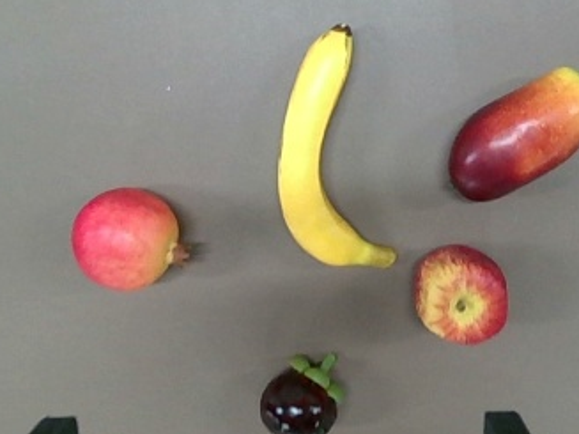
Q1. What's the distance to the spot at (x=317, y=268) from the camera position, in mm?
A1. 563 mm

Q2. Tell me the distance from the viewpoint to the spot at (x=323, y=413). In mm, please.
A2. 542 mm

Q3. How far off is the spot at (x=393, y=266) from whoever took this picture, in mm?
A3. 557 mm

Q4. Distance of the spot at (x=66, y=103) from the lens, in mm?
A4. 550 mm

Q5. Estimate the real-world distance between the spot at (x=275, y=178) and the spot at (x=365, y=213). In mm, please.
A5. 77 mm

